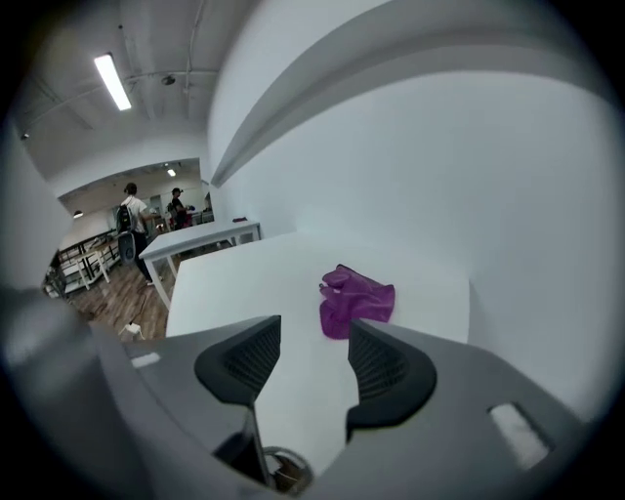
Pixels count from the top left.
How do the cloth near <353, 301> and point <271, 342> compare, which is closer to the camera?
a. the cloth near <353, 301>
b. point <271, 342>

b

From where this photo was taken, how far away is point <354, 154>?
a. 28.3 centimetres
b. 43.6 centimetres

b

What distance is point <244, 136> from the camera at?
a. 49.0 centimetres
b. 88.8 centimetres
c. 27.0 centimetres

b

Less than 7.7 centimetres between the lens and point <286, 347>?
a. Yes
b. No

b

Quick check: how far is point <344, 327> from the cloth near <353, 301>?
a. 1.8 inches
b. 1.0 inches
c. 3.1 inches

a

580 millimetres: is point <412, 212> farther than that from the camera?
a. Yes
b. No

b

